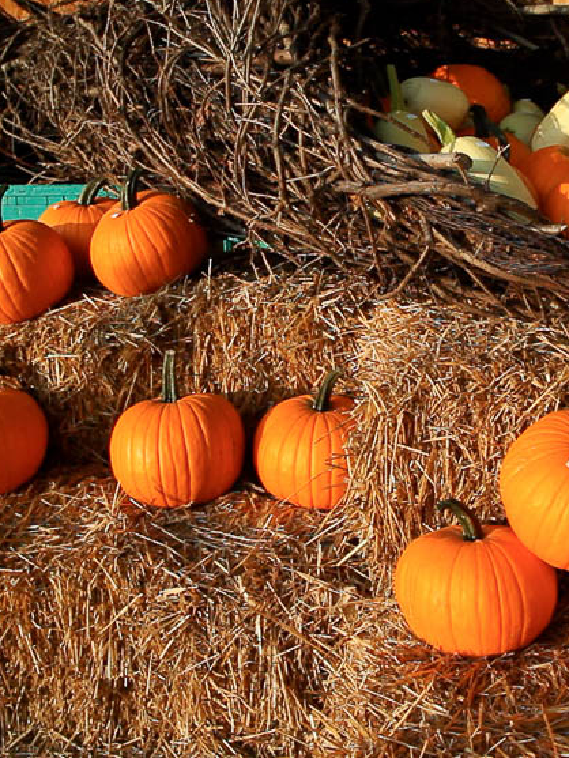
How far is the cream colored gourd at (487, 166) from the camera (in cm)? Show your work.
Endpoints: (422, 112), (538, 206)
True size ≈ 40.7 cm
Size in the image = √((538 − 422)² + (206 − 112)²) = 149 px
Focal length ≈ 810 px
Distance = focal length × true size ÷ size in the image = 810 × 40.7 ÷ 149 = 221.3 cm
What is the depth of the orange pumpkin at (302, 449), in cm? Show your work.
Endpoints: (325, 374), (325, 511)
True size ≈ 37.9 cm
Size in the image = 511 − 374 = 137 px
Distance = focal length × true size ÷ size in the image = 810 × 37.9 ÷ 137 = 224.1 cm
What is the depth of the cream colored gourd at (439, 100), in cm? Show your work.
Endpoints: (400, 83), (468, 112)
True size ≈ 25.2 cm
Size in the image = √((468 − 400)² + (112 − 83)²) = 74 px
Distance = focal length × true size ÷ size in the image = 810 × 25.2 ÷ 74 = 275.8 cm
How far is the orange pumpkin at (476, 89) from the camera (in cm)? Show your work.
Endpoints: (441, 65), (508, 114)
True size ≈ 31.2 cm
Size in the image = √((508 − 441)² + (114 − 65)²) = 83 px
Distance = focal length × true size ÷ size in the image = 810 × 31.2 ÷ 83 = 304.5 cm
